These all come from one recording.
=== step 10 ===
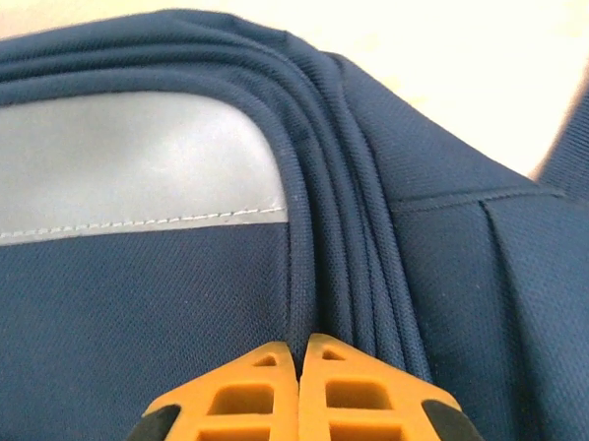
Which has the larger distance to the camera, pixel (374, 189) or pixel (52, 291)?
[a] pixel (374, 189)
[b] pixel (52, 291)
b
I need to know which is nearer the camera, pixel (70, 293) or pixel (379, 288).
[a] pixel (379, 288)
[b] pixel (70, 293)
a
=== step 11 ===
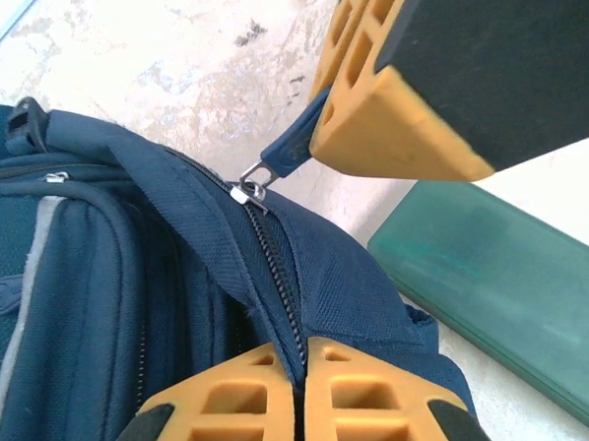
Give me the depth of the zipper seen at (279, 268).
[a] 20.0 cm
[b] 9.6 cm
b
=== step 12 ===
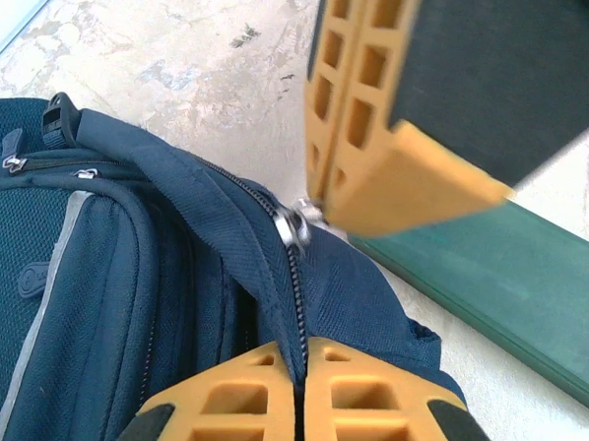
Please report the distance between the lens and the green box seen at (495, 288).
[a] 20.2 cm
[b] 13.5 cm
a
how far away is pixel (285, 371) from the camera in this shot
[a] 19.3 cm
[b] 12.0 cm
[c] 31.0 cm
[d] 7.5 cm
d
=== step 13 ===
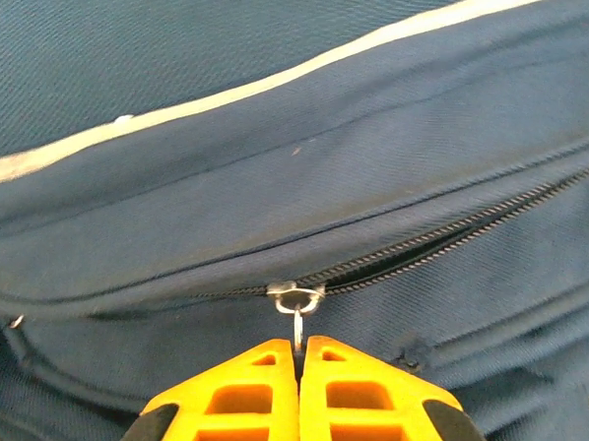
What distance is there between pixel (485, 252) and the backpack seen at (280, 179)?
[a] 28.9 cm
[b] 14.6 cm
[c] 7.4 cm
c
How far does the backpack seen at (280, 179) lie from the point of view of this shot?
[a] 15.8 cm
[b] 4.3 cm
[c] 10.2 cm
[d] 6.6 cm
c
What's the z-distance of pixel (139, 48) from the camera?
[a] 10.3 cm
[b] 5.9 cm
a
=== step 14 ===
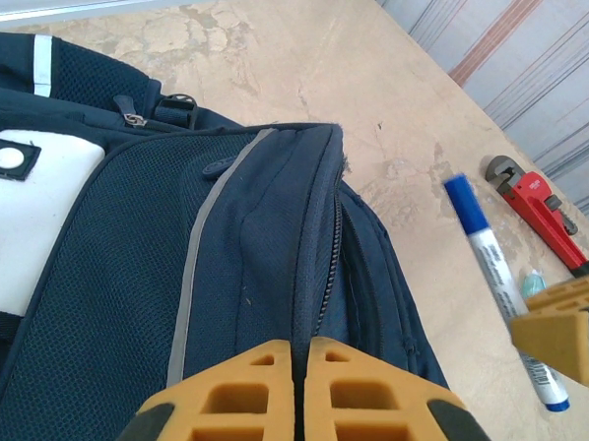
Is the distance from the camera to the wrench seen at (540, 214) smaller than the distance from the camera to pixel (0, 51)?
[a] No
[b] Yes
a
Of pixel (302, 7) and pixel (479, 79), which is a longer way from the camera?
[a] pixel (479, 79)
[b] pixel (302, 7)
a
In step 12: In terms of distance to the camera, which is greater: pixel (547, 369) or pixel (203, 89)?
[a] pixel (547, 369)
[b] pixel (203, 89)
b
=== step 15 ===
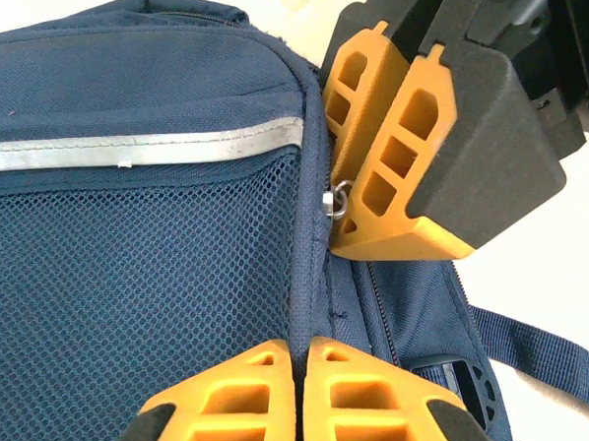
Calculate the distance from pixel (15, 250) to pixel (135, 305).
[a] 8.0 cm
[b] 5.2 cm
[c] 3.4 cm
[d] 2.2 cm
b
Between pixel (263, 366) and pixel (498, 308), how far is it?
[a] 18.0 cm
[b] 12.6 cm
a
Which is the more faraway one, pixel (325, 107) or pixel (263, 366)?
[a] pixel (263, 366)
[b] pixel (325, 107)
b
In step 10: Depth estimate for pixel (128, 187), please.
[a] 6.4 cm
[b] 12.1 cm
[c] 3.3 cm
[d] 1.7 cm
b
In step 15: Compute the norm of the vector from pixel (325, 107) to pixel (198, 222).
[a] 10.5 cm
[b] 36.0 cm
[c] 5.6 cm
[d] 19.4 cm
c
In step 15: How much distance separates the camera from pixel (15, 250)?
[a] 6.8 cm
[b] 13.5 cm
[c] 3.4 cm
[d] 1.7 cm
b
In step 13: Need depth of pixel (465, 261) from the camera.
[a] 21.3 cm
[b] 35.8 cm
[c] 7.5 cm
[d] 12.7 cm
d
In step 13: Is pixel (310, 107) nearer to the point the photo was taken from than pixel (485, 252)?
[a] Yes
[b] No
a
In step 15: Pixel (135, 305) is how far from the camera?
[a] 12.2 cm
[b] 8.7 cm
a
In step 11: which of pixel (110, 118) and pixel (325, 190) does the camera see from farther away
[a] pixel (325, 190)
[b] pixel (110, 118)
b
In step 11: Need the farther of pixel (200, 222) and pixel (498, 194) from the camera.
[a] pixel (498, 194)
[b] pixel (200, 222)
a
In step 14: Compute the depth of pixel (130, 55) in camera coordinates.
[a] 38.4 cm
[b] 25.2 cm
a
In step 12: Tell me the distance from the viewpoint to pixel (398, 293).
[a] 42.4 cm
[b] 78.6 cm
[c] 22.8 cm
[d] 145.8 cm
c
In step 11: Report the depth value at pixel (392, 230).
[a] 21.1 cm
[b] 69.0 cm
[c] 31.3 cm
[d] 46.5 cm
a
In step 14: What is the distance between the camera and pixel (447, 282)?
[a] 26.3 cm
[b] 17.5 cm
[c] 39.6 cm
c
